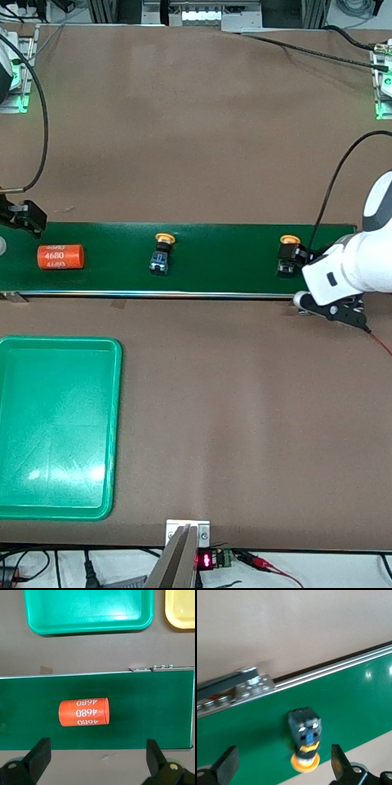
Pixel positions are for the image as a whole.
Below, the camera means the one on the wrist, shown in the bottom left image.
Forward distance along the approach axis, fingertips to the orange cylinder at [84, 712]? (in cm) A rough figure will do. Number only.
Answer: 9
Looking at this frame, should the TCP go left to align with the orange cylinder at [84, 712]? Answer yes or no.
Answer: Yes.
